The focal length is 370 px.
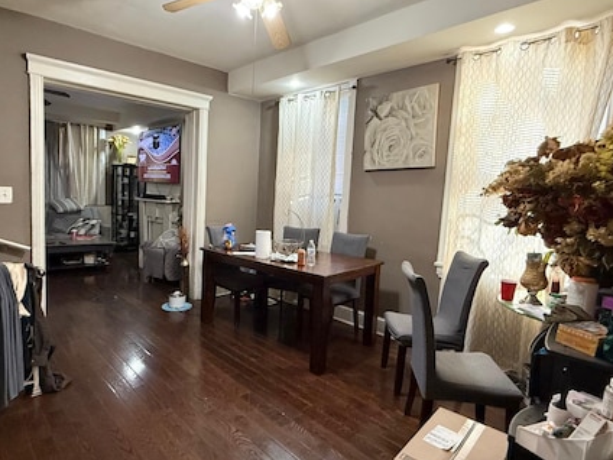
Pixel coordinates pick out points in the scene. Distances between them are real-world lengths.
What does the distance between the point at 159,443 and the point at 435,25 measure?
302 centimetres

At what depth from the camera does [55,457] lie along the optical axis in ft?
5.26

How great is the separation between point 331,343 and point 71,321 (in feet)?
7.81

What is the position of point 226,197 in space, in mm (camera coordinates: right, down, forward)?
(-976, -384, 4295)

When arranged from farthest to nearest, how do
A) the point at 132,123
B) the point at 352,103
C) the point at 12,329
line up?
the point at 132,123
the point at 352,103
the point at 12,329

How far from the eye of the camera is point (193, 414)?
2044 millimetres

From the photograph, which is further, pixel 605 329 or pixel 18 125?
pixel 18 125

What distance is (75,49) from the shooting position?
2948 millimetres

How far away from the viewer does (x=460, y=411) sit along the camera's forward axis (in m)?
2.39

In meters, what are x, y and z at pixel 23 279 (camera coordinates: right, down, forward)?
(-1.58, 0.28, 1.89)

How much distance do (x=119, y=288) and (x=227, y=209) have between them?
5.58 ft

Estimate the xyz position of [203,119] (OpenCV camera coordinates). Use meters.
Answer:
(-1.15, -1.20, 3.93)

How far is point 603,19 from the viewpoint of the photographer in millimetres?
2413

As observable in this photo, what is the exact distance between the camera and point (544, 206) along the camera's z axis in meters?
1.33

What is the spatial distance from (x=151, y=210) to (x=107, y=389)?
396 centimetres

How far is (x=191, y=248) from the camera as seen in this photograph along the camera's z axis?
410cm

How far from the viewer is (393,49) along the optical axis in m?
2.91

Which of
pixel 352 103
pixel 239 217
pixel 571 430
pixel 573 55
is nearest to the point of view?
pixel 571 430

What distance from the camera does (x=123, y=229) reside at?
6.63 metres

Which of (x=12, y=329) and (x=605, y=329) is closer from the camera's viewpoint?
(x=605, y=329)

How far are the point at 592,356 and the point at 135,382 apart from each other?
2.32 meters

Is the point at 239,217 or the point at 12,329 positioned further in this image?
the point at 239,217

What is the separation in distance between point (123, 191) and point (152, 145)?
1.49 m
